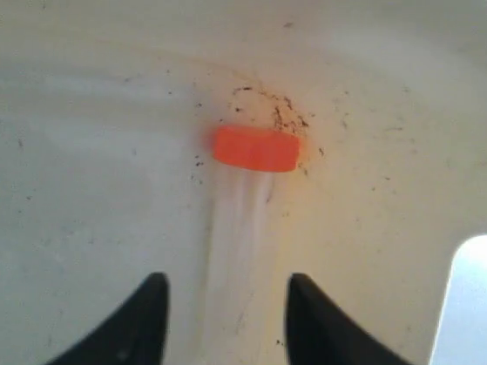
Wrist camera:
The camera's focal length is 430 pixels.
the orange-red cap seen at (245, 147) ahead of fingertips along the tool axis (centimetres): 5.7
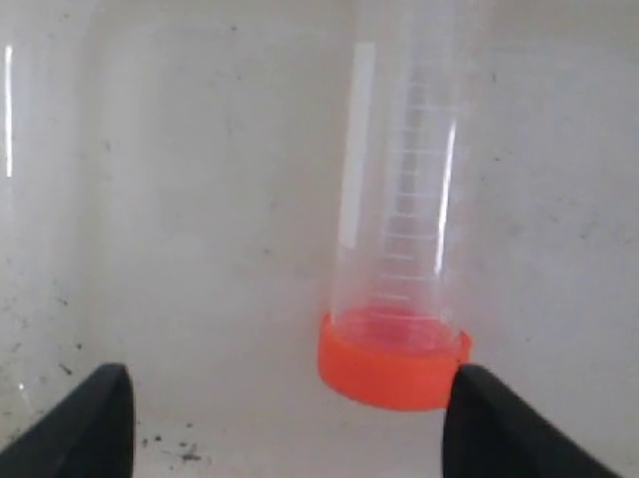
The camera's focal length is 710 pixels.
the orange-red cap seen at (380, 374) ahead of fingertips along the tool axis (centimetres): 3.5
